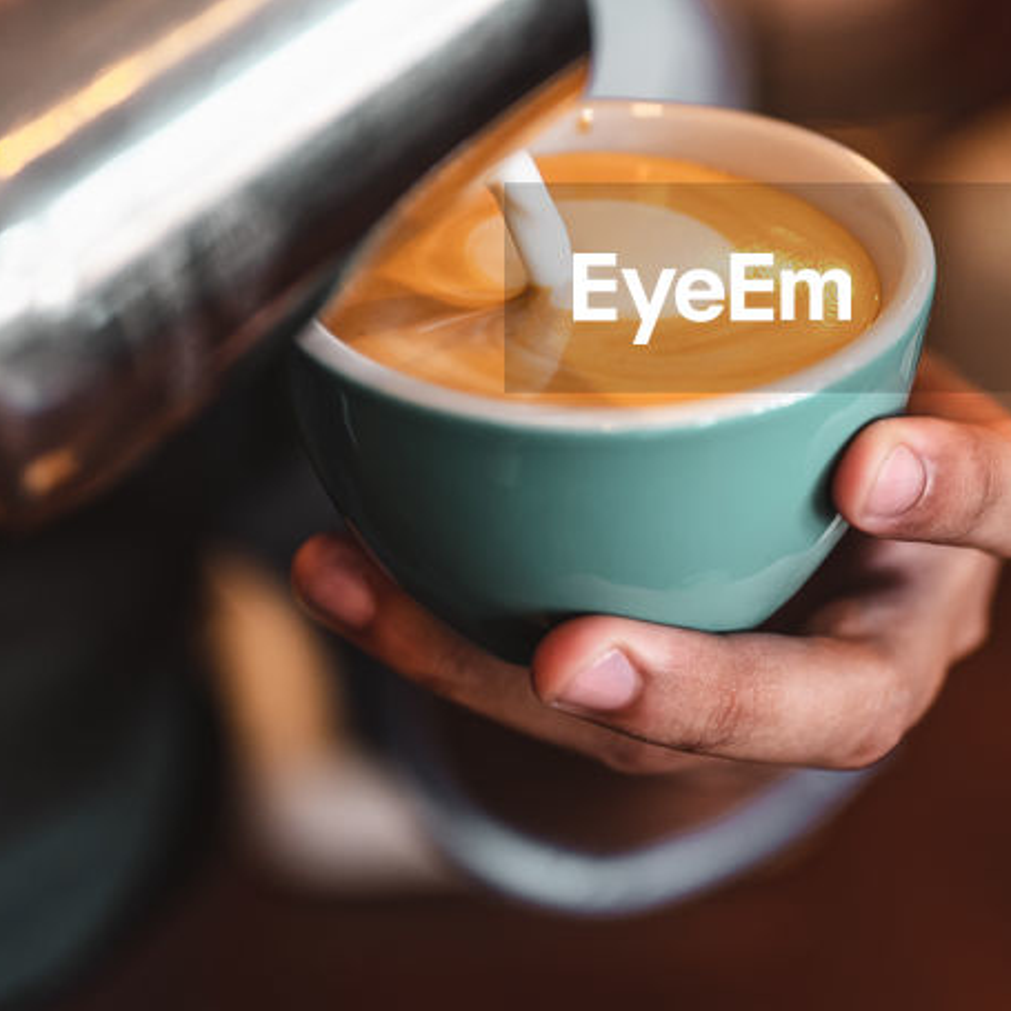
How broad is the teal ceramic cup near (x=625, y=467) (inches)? About 3.2 in, judging by the image.
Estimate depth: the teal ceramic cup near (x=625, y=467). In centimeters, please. That's 48.9 cm.
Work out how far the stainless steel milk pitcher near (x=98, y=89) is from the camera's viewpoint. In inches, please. Looks like 19.1 in.
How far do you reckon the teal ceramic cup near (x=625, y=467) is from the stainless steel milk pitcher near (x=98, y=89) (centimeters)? 8.3 cm
